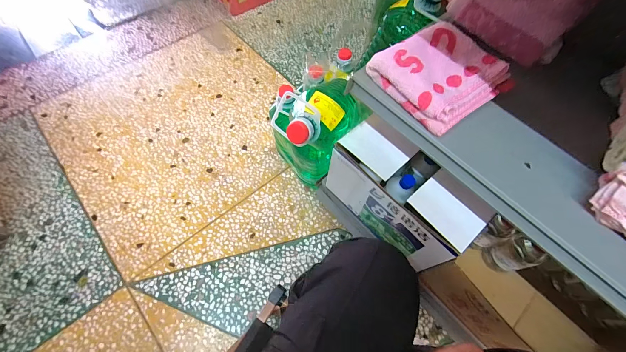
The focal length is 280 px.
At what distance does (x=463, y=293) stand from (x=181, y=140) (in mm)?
975

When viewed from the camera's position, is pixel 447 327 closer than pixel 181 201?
Yes

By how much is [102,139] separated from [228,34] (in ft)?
2.292

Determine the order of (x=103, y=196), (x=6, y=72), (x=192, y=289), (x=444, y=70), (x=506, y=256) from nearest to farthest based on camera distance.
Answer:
(x=444, y=70)
(x=506, y=256)
(x=192, y=289)
(x=103, y=196)
(x=6, y=72)

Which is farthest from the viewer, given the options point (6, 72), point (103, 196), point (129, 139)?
point (6, 72)

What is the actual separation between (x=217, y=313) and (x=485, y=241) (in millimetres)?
716

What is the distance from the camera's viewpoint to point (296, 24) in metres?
1.327

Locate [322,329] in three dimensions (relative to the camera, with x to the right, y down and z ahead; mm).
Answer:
(12, 186, 335)

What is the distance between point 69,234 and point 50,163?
290 millimetres

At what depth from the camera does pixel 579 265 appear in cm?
35.2

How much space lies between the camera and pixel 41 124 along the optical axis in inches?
40.27

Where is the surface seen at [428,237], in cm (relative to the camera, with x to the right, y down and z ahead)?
(22.0, 11.8, 52.6)

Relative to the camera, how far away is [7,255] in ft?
2.655

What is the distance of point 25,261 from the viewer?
80.2 cm

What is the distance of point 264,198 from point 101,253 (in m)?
0.504

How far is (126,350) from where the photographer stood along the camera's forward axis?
2.324ft

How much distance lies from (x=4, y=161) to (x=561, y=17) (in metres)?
1.542

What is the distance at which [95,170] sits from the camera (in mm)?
941

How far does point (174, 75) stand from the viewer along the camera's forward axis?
115.7 cm

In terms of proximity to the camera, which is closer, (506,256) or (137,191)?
(506,256)

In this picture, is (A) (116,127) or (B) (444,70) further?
(A) (116,127)

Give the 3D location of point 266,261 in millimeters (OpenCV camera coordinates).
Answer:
(-141, 257, 830)

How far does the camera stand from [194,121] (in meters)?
1.056
